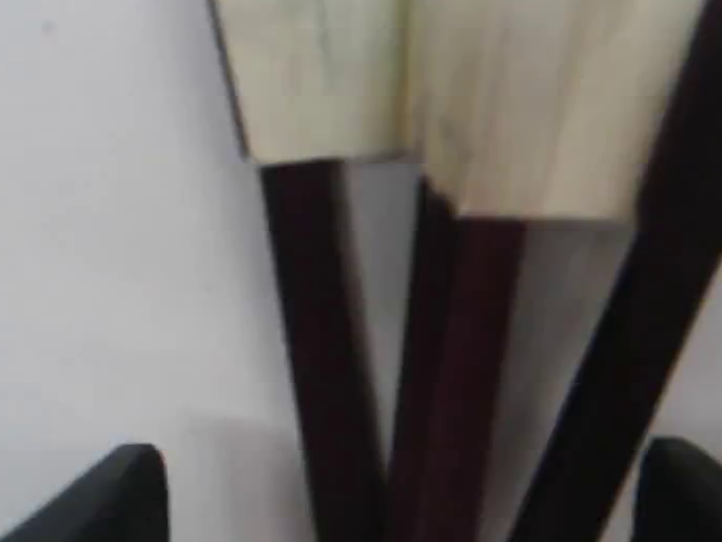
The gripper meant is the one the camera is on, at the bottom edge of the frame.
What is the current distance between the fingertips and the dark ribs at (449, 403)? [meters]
approximately 0.021 m
